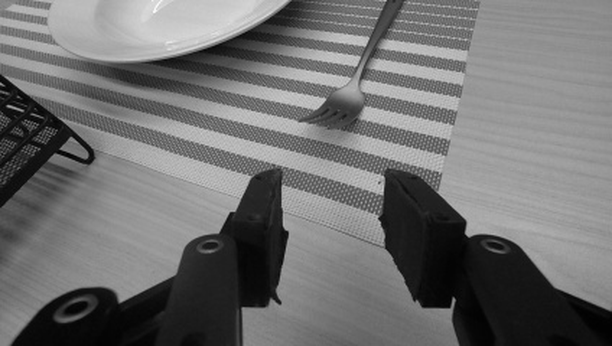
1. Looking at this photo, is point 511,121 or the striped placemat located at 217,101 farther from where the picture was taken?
The striped placemat located at 217,101.
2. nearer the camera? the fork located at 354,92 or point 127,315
Point 127,315.
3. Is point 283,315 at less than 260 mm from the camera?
Yes.
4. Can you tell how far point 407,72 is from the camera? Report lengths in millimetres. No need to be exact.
Around 205 mm.
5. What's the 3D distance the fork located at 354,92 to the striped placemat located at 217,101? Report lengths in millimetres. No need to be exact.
Around 92 mm.
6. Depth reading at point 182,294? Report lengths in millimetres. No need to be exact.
Around 55 mm.
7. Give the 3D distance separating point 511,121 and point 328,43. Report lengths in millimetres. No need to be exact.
Around 132 mm.
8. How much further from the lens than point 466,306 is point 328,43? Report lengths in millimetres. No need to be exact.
Around 165 mm.
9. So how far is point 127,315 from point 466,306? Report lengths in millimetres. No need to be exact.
Around 69 mm.
